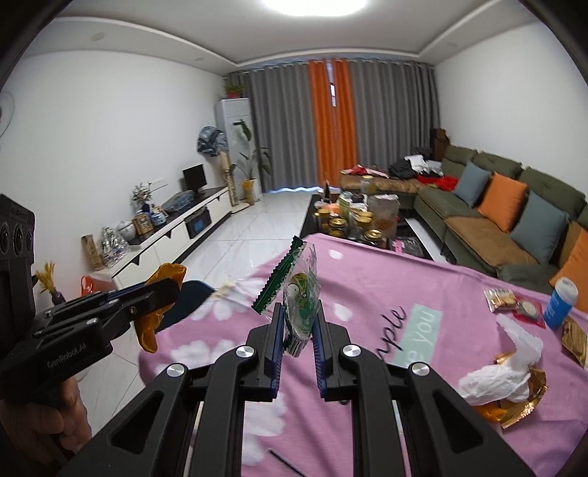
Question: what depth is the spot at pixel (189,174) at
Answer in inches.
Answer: Roughly 94.3 inches.

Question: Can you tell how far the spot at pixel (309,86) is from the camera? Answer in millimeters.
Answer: Roughly 2832 millimeters.

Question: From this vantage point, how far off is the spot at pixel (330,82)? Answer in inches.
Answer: Roughly 108.0 inches.

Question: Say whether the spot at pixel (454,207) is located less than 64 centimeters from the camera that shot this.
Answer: No.

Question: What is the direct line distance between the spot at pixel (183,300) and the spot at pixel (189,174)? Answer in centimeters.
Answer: Roughly 242.4 centimeters.

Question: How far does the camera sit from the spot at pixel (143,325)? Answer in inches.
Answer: Roughly 4.7 inches.

